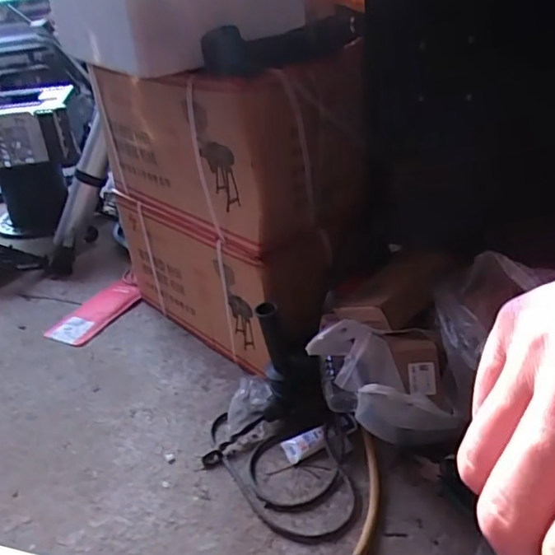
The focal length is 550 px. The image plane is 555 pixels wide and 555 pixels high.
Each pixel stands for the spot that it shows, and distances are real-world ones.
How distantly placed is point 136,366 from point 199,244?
1.017 feet

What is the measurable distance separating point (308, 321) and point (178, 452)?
0.307m

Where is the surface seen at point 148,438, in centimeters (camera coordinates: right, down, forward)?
(-22.1, 27.6, 94.4)

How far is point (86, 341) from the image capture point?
123.0 centimetres

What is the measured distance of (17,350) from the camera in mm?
1230

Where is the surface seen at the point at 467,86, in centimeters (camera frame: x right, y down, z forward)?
(26.9, -27.0, 77.9)

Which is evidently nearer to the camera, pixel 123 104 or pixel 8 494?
pixel 8 494

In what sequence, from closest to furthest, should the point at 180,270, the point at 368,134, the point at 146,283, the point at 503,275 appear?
1. the point at 503,275
2. the point at 368,134
3. the point at 180,270
4. the point at 146,283

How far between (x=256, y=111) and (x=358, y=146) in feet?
0.961

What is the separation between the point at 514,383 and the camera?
0.520 ft

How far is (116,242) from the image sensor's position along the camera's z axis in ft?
5.566

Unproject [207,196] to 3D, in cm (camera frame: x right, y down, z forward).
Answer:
(-11.9, -13.8, 93.7)

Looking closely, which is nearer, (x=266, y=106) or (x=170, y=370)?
(x=266, y=106)

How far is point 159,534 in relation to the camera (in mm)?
773

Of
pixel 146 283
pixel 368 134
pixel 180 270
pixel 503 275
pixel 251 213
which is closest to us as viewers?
pixel 503 275

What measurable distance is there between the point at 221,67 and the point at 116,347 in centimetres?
66.1

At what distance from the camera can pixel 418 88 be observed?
786mm

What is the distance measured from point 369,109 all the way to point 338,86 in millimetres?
90

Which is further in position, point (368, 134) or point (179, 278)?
point (179, 278)

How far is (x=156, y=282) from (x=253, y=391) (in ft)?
1.316

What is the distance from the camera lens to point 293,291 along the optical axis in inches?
36.40

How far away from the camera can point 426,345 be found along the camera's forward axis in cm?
71.9

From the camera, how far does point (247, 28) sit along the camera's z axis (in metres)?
1.021
